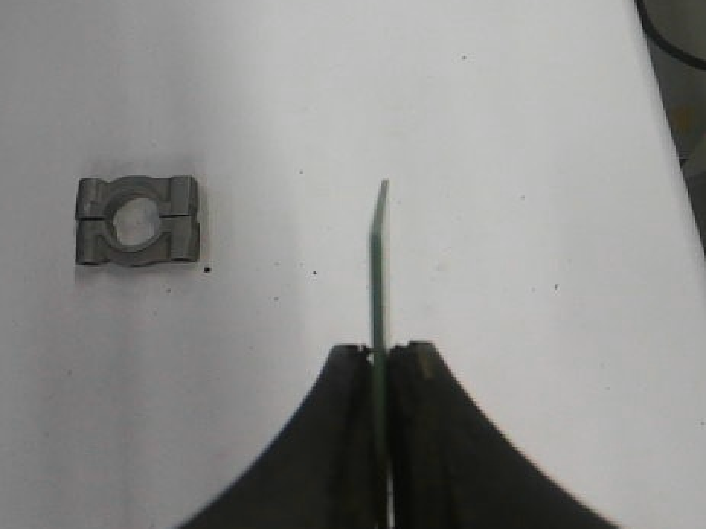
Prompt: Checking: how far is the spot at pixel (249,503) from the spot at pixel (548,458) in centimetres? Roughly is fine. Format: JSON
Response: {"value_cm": 25}

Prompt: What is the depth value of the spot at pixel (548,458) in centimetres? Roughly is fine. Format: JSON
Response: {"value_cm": 30}

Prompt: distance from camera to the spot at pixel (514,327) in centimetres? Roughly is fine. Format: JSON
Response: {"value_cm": 31}

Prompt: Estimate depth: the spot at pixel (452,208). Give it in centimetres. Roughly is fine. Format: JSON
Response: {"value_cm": 33}

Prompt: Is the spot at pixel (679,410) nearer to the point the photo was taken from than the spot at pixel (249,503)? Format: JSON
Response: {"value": false}

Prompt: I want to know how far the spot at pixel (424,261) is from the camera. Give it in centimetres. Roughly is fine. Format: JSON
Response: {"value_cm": 32}

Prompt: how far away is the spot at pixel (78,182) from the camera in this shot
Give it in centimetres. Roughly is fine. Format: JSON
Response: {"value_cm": 35}

